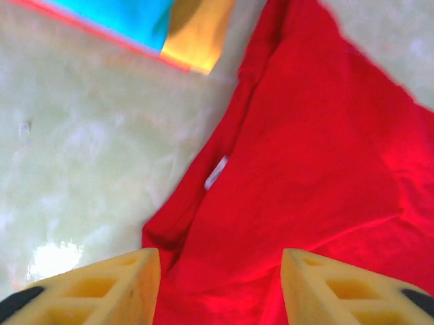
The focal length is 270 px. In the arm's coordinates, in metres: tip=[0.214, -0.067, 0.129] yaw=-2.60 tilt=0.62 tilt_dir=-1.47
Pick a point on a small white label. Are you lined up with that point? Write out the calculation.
Small white label: pixel (216, 172)
Where the gripper would land if it went straight down: (176, 206)
Error right in the picture: about 0.027 m
Error up in the picture: about 0.026 m
Picture right, in the arm's axes = (cos(yaw), sin(yaw)) = (cos(-2.60), sin(-2.60)) = (-0.857, -0.516)
Picture up, in the arm's axes = (-sin(yaw), cos(yaw)) = (0.516, -0.857)
Move = error right * picture right + error up * picture up = 0.027 * (-0.857, -0.516) + 0.026 * (0.516, -0.857) = (-0.010, -0.036) m
Goal = tip + move = (0.214, -0.067) + (-0.010, -0.036) = (0.204, -0.103) m
Length of the move = sqrt((-0.010)^2 + (-0.036)^2) = 0.037 m
Lined up (within 0.02 m)? 0.037 >= 0.02, so no
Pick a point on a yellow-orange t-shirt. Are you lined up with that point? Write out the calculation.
Yellow-orange t-shirt: pixel (196, 33)
Where the gripper would land if it went straight down: (176, 206)
Error right in the picture: about 0.004 m
Error up in the picture: about 0.114 m
Picture right, in the arm's axes = (cos(yaw), sin(yaw)) = (cos(-2.60), sin(-2.60)) = (-0.857, -0.516)
Picture up, in the arm's axes = (-sin(yaw), cos(yaw)) = (0.516, -0.857)
Move = error right * picture right + error up * picture up = 0.004 * (-0.857, -0.516) + 0.114 * (0.516, -0.857) = (0.055, -0.100) m
Goal = tip + move = (0.214, -0.067) + (0.055, -0.100) = (0.269, -0.167) m
Length of the move = sqrt(0.055^2 + (-0.100)^2) = 0.114 m
Lined up (within 0.02 m)? 0.114 >= 0.02, so no
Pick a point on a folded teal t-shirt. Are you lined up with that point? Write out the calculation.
Folded teal t-shirt: pixel (115, 13)
Where the gripper would land if it went straight down: (176, 206)
Error right in the picture: about -0.042 m
Error up in the picture: about 0.108 m
Picture right, in the arm's axes = (cos(yaw), sin(yaw)) = (cos(-2.60), sin(-2.60)) = (-0.857, -0.516)
Picture up, in the arm's axes = (-sin(yaw), cos(yaw)) = (0.516, -0.857)
Move = error right * picture right + error up * picture up = -0.042 * (-0.857, -0.516) + 0.108 * (0.516, -0.857) = (0.092, -0.071) m
Goal = tip + move = (0.214, -0.067) + (0.092, -0.071) = (0.306, -0.138) m
Length of the move = sqrt(0.092^2 + (-0.071)^2) = 0.116 m
Lined up (within 0.02 m)? 0.116 >= 0.02, so no
